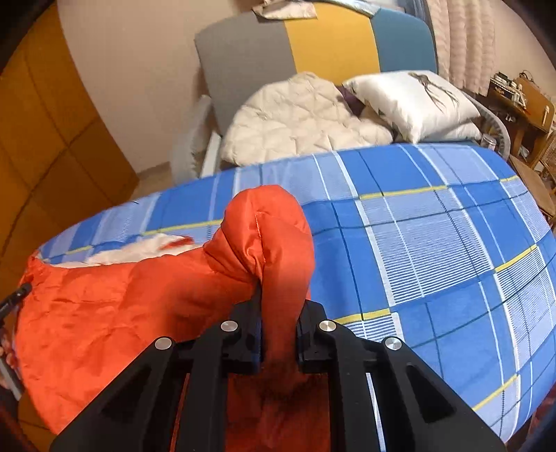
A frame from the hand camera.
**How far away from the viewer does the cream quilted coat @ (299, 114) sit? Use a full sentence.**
The range from the camera to the cream quilted coat @ (299, 114) is 0.666 metres.

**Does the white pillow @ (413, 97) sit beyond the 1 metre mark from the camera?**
no

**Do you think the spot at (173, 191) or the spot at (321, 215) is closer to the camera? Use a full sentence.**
From the camera's viewpoint, the closer of the spot at (173, 191) and the spot at (321, 215) is the spot at (321, 215).

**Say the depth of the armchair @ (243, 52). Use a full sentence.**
The depth of the armchair @ (243, 52) is 0.647 metres.

